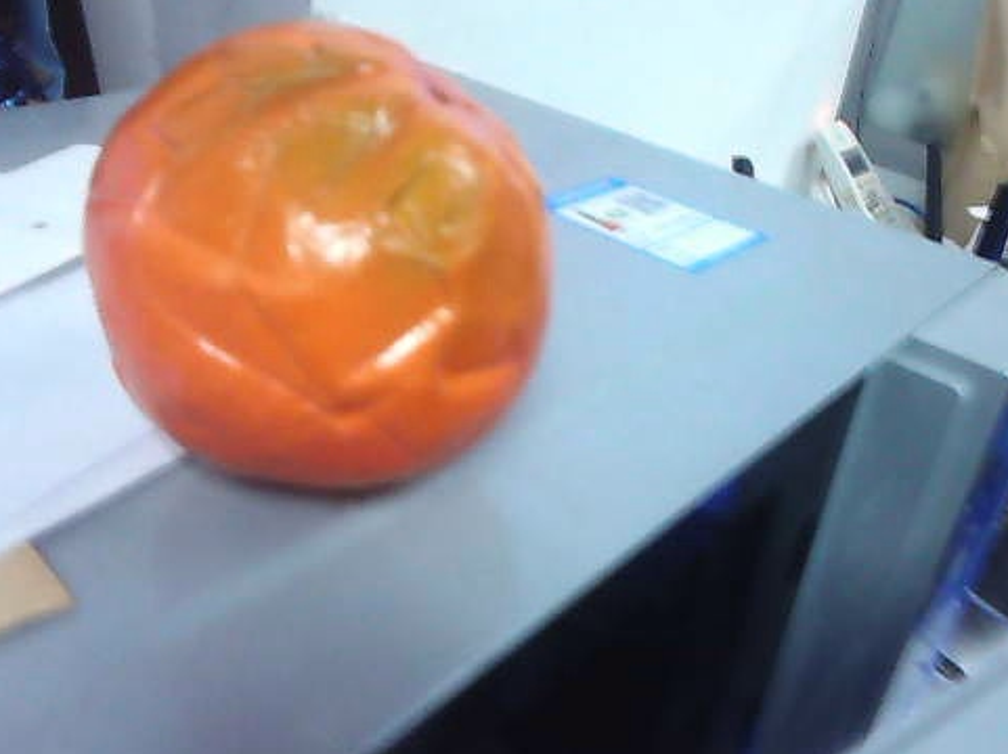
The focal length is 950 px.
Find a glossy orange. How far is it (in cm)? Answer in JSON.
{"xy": [317, 225], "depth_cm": 13.5}
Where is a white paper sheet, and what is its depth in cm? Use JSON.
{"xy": [19, 428], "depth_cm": 17.4}
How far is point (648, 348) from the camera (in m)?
0.23
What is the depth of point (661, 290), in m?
0.26
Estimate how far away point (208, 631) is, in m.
0.14
